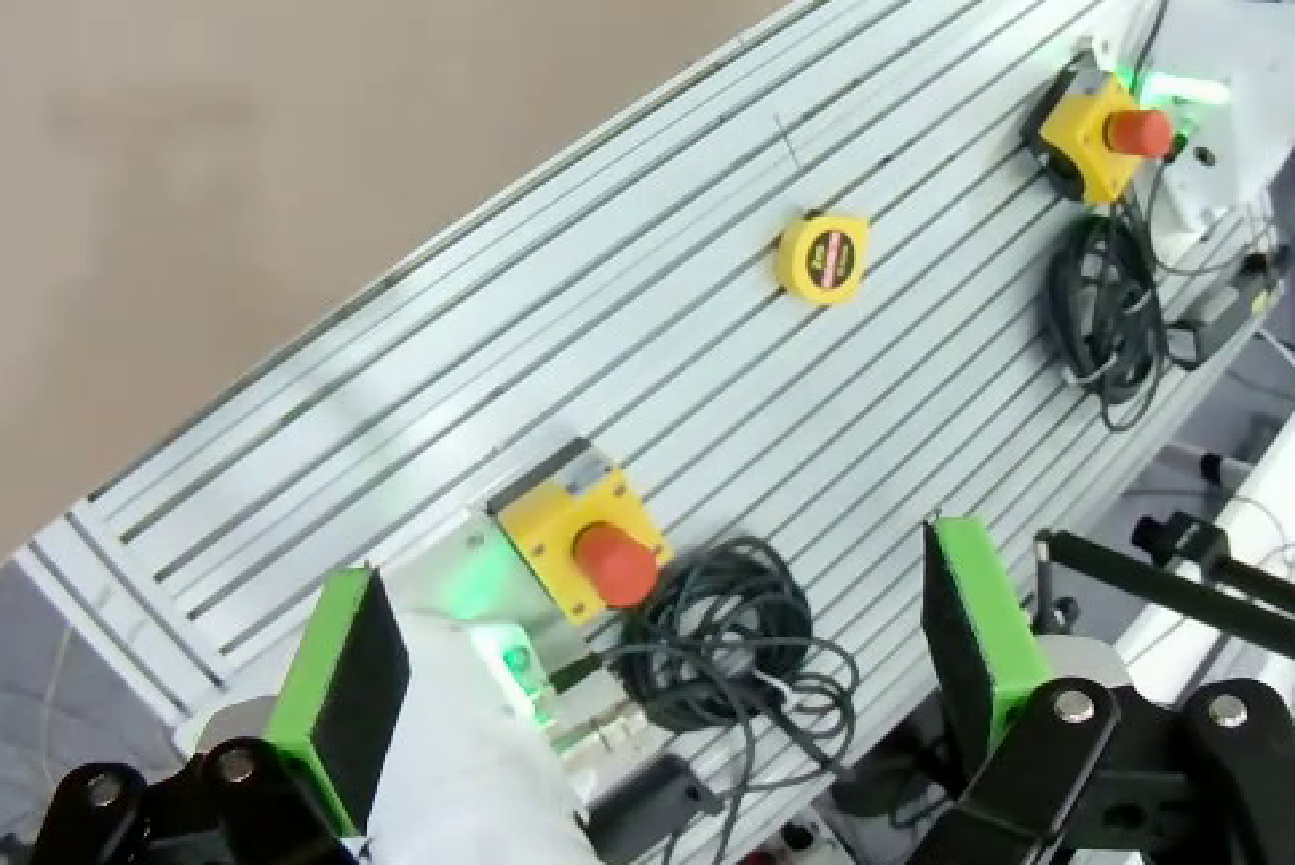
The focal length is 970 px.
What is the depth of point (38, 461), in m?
0.326
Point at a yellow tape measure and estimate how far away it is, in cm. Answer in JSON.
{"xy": [822, 258], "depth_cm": 62.1}
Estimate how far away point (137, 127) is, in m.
0.326
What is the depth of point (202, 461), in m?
0.490
